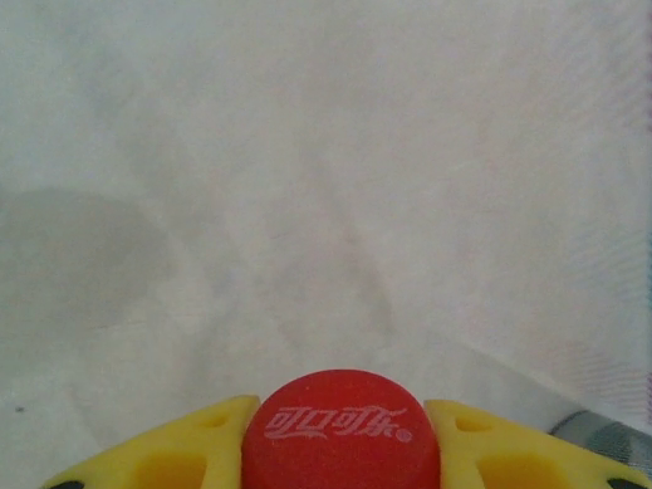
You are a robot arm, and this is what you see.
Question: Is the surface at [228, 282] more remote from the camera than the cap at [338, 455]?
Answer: yes

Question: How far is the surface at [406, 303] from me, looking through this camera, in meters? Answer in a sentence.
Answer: The camera is separated from the surface at [406, 303] by 0.177 meters.

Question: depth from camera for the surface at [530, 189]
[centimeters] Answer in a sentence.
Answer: Measured from the camera, the surface at [530, 189] is 21.5 centimeters away.

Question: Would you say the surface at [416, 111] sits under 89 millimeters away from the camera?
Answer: no

